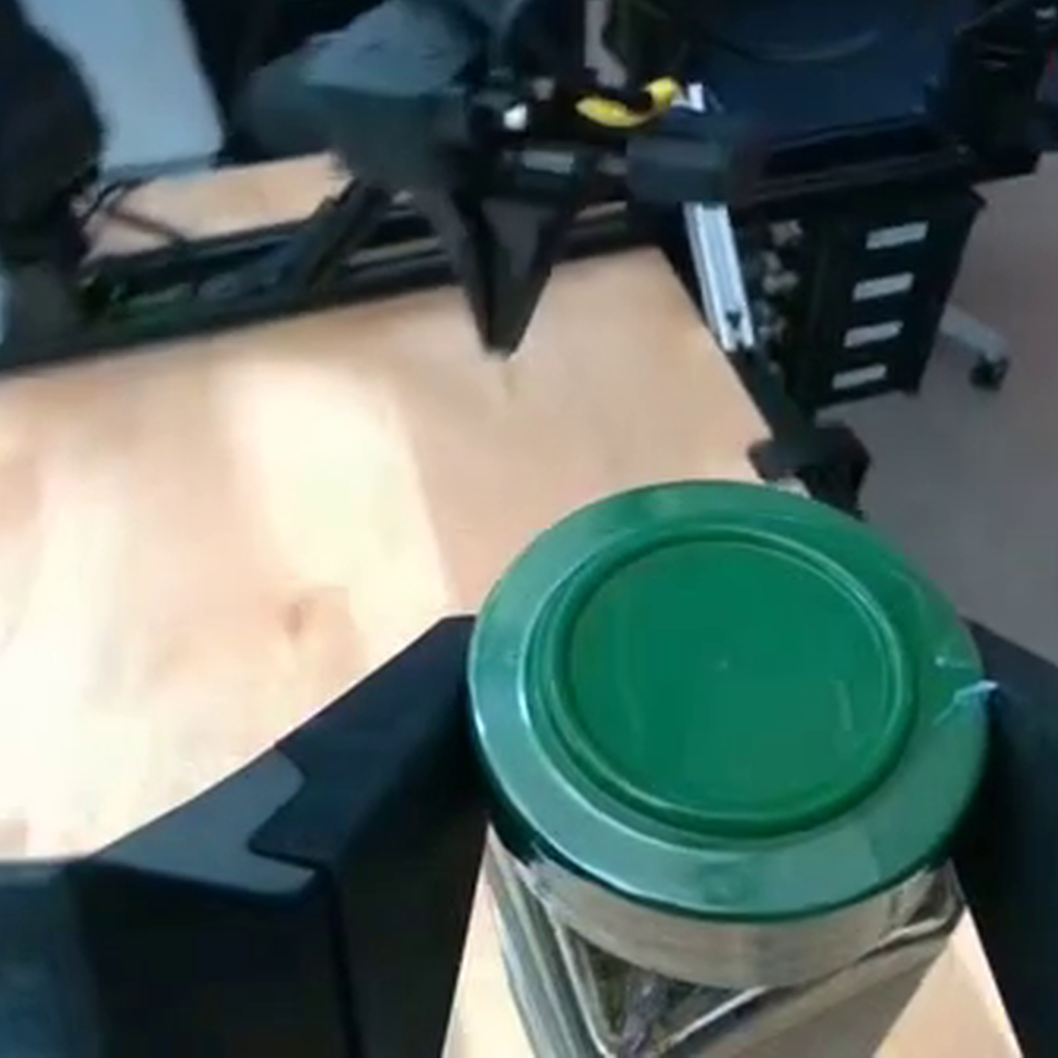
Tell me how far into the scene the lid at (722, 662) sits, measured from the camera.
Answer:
3.5 inches
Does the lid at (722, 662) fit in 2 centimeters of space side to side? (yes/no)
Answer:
no
